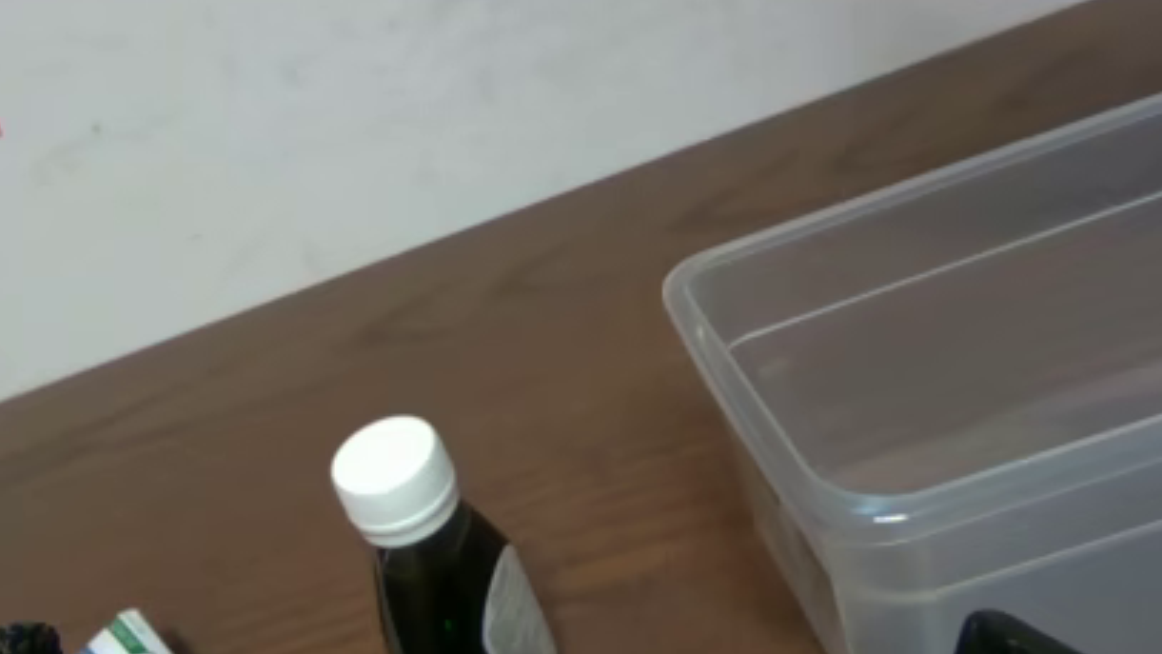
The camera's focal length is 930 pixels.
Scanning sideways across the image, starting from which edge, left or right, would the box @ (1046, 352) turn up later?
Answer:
Left
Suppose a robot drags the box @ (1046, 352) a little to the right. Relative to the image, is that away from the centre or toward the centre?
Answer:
Away from the centre
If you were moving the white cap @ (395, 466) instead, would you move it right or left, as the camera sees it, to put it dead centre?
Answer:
Right
